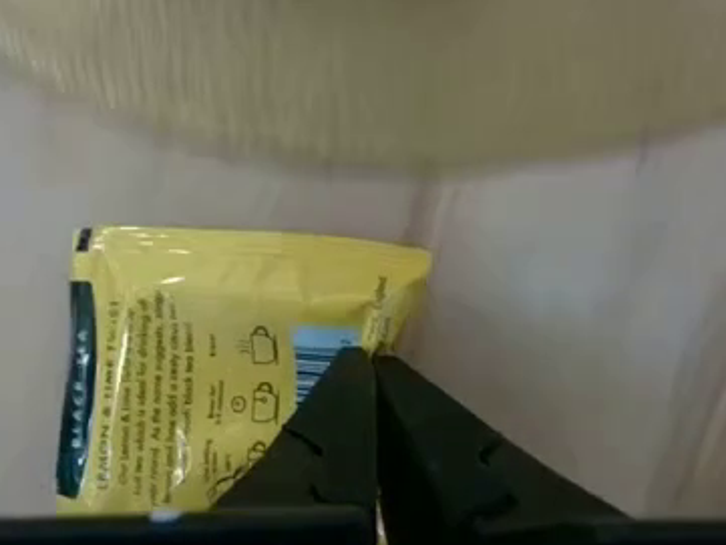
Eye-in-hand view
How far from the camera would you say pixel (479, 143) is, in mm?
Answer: I'd estimate 145 millimetres.
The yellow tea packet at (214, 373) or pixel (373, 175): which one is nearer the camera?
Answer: Going with the yellow tea packet at (214, 373).
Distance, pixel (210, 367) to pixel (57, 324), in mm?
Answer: Around 50 millimetres, point to point.
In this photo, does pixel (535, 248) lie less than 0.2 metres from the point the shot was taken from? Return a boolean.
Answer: true
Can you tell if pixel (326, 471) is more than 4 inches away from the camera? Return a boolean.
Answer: false
